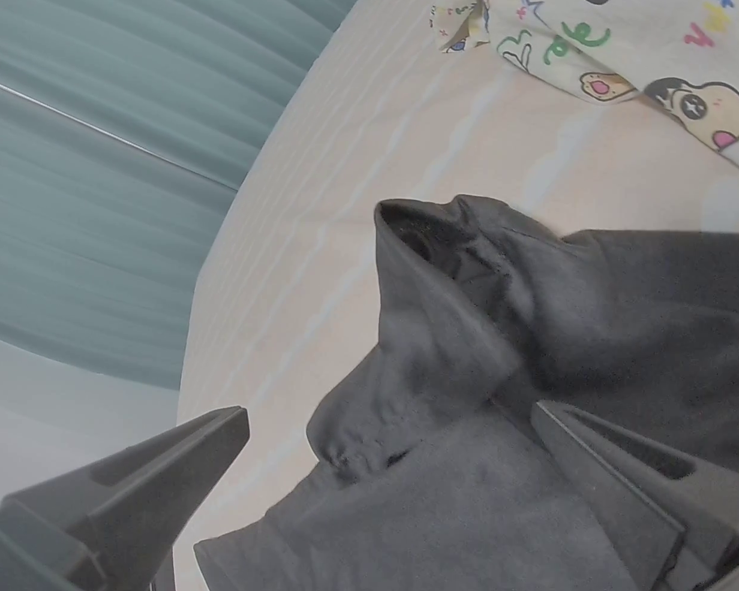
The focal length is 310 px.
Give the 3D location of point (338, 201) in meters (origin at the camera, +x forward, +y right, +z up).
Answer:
(0.301, -0.032, 0.093)

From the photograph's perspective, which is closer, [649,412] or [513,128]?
[649,412]

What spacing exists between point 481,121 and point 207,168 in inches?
53.27

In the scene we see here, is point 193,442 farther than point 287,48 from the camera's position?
No

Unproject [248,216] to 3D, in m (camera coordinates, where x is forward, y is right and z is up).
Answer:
(0.670, -0.278, 0.176)

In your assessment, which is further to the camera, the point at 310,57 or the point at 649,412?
the point at 310,57

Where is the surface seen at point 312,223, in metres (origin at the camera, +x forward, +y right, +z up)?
(0.339, -0.065, 0.079)

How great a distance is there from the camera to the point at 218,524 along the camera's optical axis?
343 millimetres

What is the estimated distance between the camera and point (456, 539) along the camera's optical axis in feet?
0.372

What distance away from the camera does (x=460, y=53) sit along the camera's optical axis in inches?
8.03

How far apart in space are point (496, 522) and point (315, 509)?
12.1 centimetres

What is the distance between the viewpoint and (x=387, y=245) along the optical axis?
0.461 feet

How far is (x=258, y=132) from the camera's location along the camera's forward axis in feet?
3.787

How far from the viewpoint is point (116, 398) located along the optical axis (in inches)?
66.20

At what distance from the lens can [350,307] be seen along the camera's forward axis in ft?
0.760

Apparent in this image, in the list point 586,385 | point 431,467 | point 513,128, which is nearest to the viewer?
point 586,385

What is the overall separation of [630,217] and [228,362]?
1.626 feet

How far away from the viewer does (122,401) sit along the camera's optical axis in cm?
170.2

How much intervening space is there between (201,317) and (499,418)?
0.865m

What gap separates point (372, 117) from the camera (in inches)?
11.80

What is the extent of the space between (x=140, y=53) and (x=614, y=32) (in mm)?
1427

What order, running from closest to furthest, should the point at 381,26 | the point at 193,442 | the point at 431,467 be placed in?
1. the point at 193,442
2. the point at 431,467
3. the point at 381,26

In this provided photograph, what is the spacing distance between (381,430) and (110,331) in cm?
214.3
